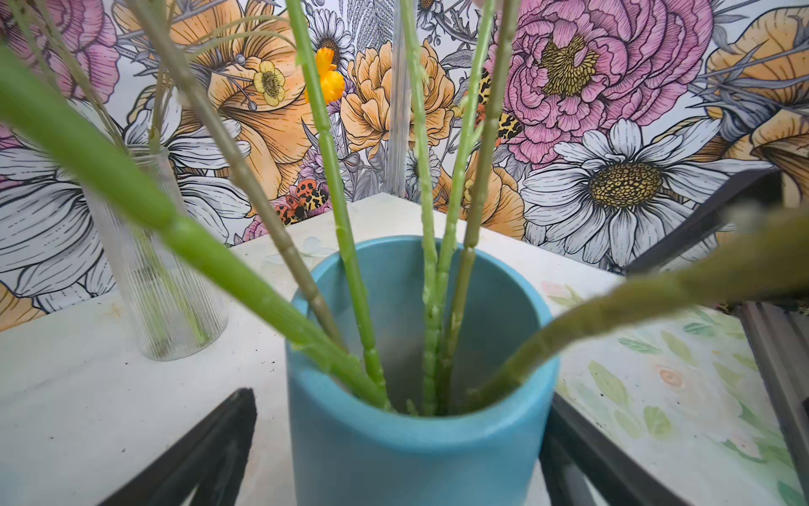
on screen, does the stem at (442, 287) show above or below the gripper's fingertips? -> above
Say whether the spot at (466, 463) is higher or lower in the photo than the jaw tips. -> lower
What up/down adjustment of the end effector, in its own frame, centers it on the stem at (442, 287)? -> 0.030 meters up
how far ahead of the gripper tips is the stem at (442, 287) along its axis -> 0.022 meters
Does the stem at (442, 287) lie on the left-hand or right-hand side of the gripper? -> right
